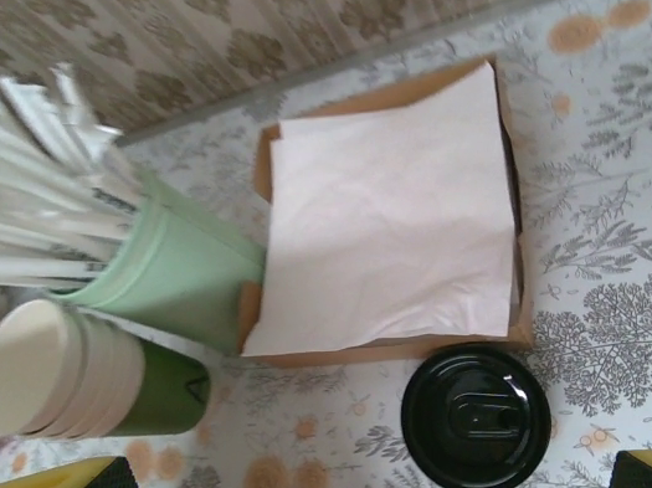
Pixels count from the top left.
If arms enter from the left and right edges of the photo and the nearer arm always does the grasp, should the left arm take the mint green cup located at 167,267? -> yes
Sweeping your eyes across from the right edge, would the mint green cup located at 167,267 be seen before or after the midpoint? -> after
